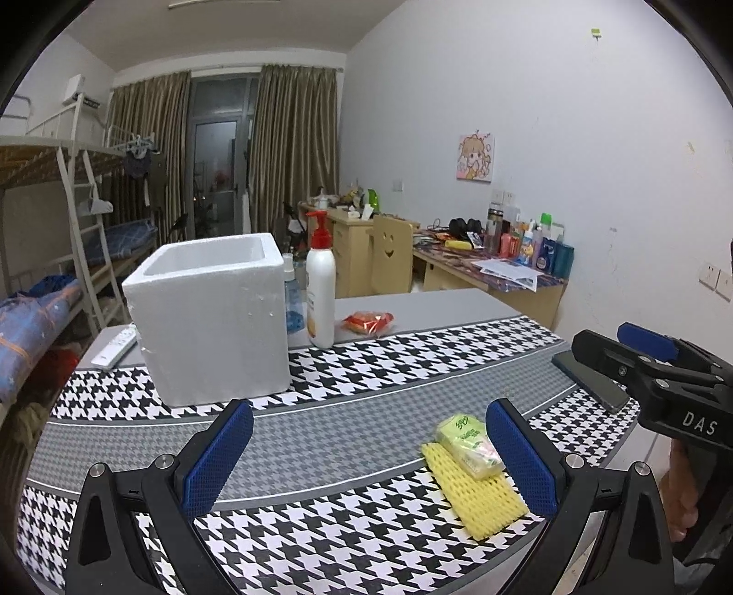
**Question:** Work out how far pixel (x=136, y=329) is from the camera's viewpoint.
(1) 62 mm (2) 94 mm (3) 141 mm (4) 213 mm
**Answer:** 4

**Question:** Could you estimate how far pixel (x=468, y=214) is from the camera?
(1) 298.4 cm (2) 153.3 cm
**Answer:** 2

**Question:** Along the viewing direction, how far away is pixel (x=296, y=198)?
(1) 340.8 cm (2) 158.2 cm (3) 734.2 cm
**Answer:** 1

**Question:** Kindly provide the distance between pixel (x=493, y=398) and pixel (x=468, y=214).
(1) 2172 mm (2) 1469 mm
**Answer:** 2

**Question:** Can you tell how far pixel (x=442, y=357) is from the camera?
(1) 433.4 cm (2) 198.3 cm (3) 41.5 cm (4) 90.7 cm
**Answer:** 3

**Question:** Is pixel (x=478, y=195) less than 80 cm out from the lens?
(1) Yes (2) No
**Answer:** 2

